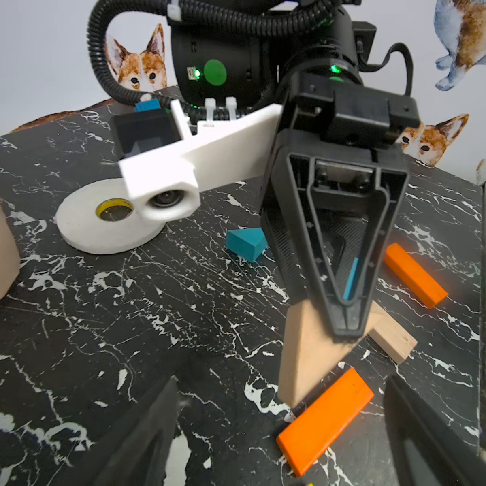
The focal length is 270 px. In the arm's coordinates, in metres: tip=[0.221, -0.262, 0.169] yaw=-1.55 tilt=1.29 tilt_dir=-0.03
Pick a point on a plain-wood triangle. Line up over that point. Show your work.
Plain-wood triangle: pixel (308, 348)
Spot straight below the gripper: (245, 471)
Gap right in the picture ≈ 0.011 m
Gap up in the picture ≈ 0.018 m
Picture right, in the arm's axes = (cos(yaw), sin(yaw)) = (cos(-1.55), sin(-1.55)) = (0.021, -1.000)
Picture up, in the arm's axes = (-sin(yaw), cos(yaw)) = (1.000, 0.021)
Move = gap right × picture right + gap up × picture up = 0.011 × (0.021, -1.000) + 0.018 × (1.000, 0.021) = (0.018, -0.011) m
Target = tip + move = (0.221, -0.262) + (0.018, -0.011) = (0.239, -0.273) m
Length of the move = √(0.018² + (-0.011)²) = 0.021 m
Lined up before the move (within 0.02 m)? 0.021 ≥ 0.02, so no
